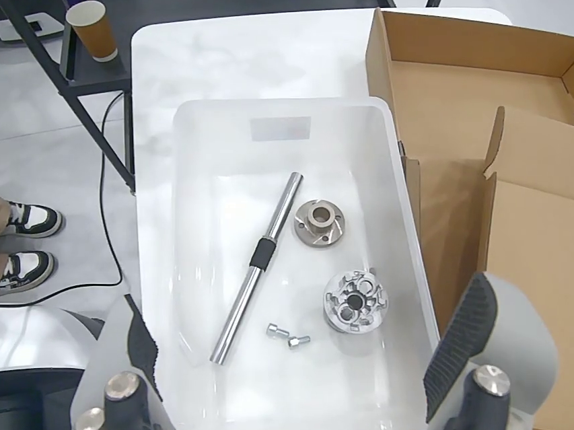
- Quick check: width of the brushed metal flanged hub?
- It's about 5.5 centimeters across.
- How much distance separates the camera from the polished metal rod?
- Roughly 32.2 centimeters.
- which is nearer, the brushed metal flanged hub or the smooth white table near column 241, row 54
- Pretty sure it's the brushed metal flanged hub.
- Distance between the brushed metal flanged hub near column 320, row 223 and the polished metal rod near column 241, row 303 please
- Somewhere around 11.3 centimeters.
